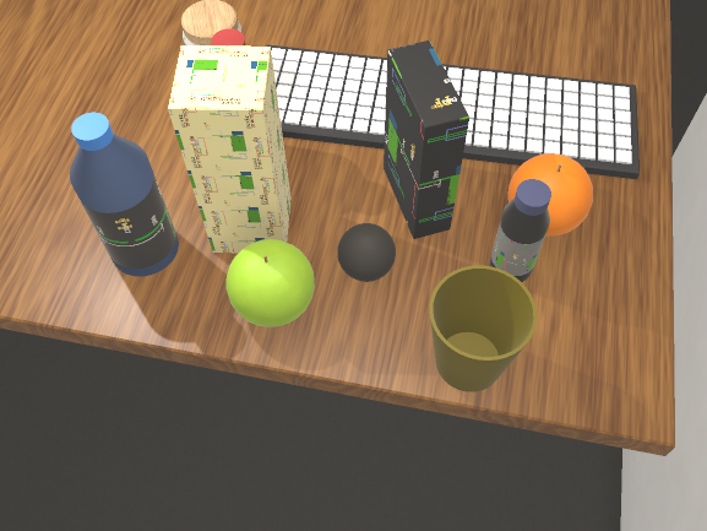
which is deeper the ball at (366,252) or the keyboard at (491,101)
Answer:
The keyboard
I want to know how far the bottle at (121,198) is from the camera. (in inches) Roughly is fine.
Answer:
26 in
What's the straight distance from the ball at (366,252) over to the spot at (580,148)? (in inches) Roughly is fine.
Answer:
11 in
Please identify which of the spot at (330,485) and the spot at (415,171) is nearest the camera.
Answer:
The spot at (415,171)
